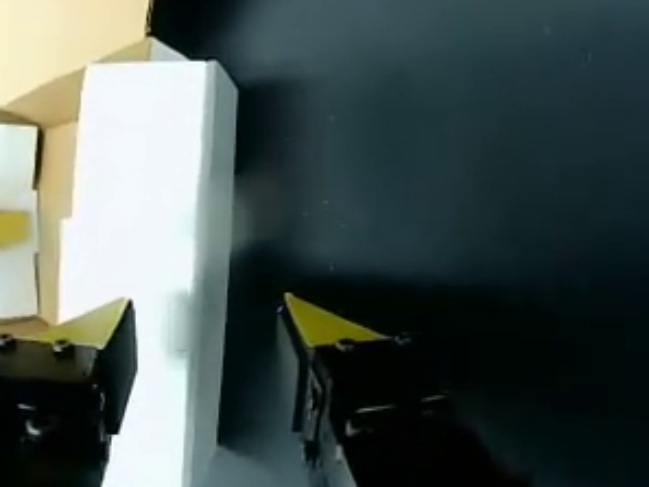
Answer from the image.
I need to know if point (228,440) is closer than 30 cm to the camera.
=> yes
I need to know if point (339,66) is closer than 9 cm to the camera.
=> no
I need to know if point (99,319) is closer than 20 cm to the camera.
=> yes
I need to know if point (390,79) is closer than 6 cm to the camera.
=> no
